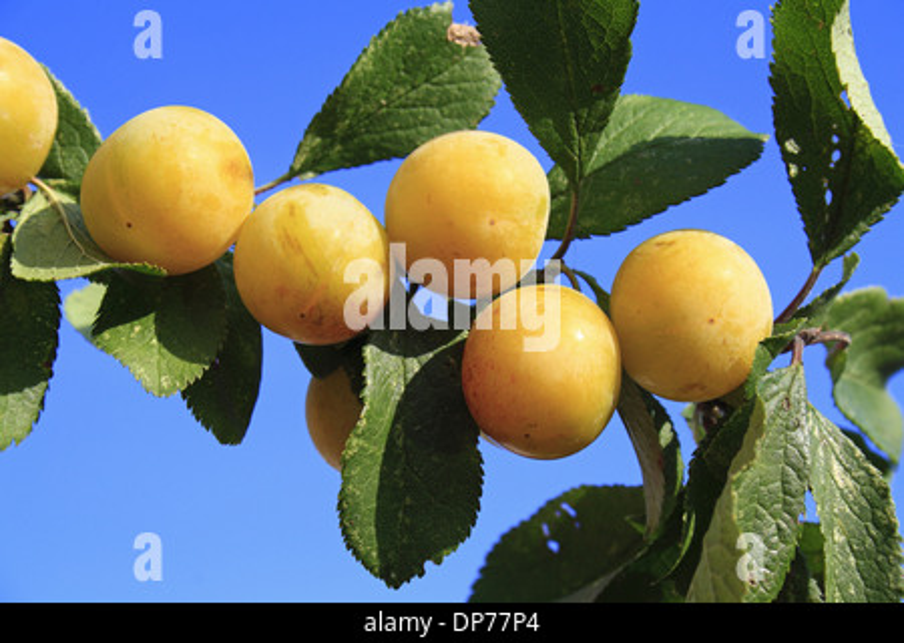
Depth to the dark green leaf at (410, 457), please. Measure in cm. 24.1 cm from the camera.
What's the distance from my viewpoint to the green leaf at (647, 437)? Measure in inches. Approximately 9.9 in.
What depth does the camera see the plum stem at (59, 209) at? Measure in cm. The camera is 26.0 cm from the plum stem at (59, 209).
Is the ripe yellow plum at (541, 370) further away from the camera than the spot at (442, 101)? No
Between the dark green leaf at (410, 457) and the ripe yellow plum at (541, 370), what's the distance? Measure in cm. Somewhere around 2.7 cm.
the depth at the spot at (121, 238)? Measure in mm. Approximately 248 mm.
